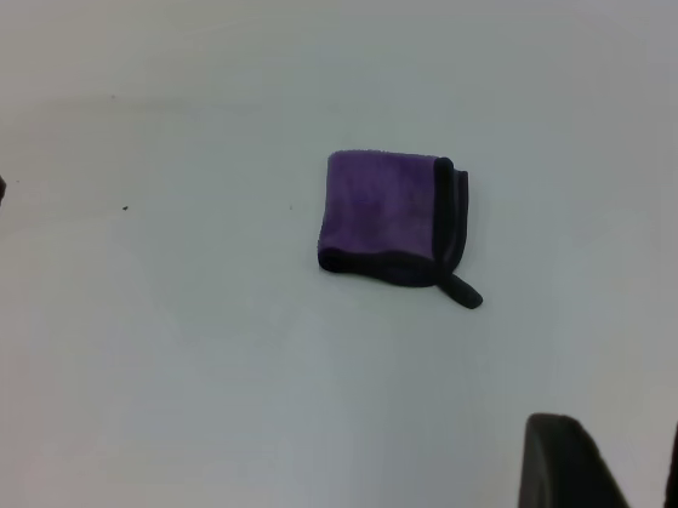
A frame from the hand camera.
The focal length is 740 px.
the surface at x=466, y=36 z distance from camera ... 710 mm
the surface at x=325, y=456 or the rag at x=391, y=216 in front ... The surface at x=325, y=456
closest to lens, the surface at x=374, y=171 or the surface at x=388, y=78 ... The surface at x=374, y=171
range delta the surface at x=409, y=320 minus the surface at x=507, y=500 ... 71 mm
